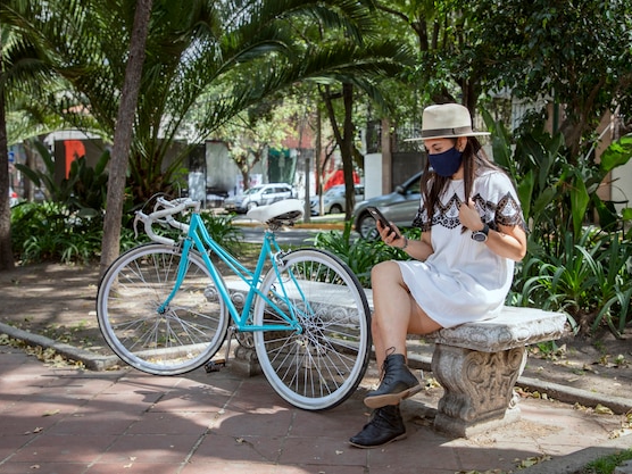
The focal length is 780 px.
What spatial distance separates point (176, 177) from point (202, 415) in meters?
8.94

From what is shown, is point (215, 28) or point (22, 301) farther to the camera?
point (215, 28)

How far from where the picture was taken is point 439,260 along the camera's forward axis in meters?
4.03

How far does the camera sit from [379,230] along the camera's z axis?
4.02m

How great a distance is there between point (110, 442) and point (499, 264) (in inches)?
82.3

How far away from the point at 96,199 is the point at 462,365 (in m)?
9.49

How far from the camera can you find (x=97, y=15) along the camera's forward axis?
34.8 ft

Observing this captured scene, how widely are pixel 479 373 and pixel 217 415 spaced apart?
142cm

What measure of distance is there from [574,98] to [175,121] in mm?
6178

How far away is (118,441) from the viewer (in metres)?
3.80

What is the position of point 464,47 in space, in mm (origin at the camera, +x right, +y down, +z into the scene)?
(1507, -1929, 7931)

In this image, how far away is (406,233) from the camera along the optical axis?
7.97 metres

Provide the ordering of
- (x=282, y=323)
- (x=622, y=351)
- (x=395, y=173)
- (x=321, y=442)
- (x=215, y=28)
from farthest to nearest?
(x=395, y=173)
(x=215, y=28)
(x=622, y=351)
(x=282, y=323)
(x=321, y=442)

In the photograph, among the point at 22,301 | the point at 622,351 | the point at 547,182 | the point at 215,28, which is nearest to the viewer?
the point at 622,351

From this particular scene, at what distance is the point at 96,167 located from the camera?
1252 centimetres

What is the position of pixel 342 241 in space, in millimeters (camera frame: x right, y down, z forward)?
(278, 47, 8117)

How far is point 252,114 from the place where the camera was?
24.0m

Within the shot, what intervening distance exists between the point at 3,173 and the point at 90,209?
1.66m

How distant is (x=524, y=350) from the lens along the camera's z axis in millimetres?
3973

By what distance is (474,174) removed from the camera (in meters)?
3.92

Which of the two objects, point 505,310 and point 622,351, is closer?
point 505,310

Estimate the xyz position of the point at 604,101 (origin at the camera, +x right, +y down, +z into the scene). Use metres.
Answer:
(2.79, -1.31, 7.55)
